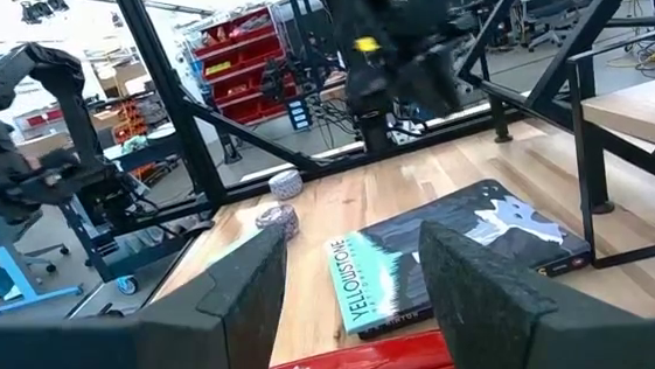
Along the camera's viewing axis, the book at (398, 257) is 0.386 m out.
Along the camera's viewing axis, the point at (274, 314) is 0.089 m out.
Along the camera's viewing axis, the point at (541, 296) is 0.065 m out.
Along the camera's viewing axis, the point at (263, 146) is 0.764 m out.
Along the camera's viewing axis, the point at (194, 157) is 0.777 m out.
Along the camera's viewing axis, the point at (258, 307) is 0.074 m out.
